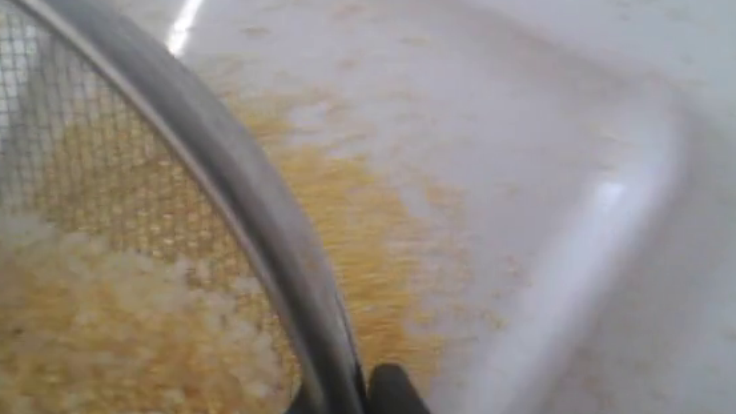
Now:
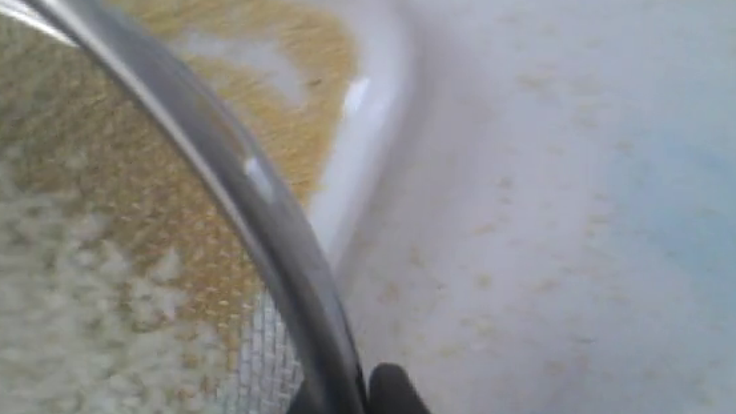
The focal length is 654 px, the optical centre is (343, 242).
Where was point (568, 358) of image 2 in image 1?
out of view
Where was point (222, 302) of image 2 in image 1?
out of view
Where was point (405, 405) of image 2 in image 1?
on the gripper
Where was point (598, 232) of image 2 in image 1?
out of view
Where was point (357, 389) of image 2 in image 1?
on the gripper
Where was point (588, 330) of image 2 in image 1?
out of view
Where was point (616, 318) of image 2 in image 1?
out of view
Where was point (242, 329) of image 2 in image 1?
out of view
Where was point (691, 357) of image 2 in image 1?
out of view
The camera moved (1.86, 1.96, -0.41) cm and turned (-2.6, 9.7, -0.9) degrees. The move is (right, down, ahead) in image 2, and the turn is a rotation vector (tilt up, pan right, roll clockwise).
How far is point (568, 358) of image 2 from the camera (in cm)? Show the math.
Match in image 1: out of view, so can't triangulate
Depth: about 21.3 cm
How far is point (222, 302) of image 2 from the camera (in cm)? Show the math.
Match in image 1: out of view, so can't triangulate
Depth: about 14.9 cm
